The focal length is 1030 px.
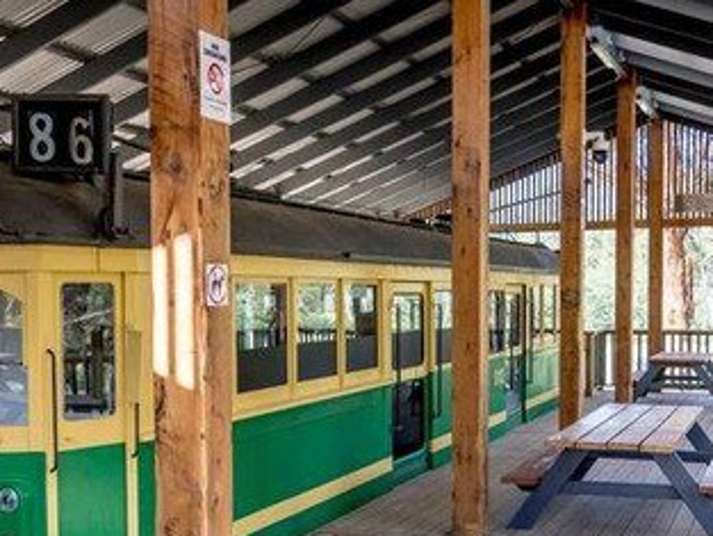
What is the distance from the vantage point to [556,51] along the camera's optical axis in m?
13.2

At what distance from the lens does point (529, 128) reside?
1681cm

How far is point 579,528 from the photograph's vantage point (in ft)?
21.8

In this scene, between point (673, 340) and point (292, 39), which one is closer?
point (292, 39)

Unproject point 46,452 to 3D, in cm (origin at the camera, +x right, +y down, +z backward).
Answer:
(-135, 81, -452)

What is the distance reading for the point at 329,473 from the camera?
6.77m

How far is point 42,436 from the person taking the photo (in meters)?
4.52

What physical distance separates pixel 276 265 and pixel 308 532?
174 centimetres

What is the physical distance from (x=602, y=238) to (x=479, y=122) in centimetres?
2588

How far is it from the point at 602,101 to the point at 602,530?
10.8m

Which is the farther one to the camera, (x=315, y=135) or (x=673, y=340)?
(x=673, y=340)

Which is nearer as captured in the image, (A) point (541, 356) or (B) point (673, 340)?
(A) point (541, 356)

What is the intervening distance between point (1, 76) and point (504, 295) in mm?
5357

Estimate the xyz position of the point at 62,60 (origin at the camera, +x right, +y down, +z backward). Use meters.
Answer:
(-2.71, -1.91, -9.67)

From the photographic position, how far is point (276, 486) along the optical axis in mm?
6091

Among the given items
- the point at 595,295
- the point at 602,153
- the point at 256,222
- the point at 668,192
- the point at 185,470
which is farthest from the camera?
the point at 595,295

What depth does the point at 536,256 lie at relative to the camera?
492 inches

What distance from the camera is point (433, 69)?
1276 cm

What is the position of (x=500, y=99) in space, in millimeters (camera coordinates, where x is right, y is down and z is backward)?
(2032, -2379, -14538)

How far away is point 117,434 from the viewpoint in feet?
15.7

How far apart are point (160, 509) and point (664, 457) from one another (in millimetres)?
3657

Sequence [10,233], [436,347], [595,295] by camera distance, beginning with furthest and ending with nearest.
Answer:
[595,295], [436,347], [10,233]

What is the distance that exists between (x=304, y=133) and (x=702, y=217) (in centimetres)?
662
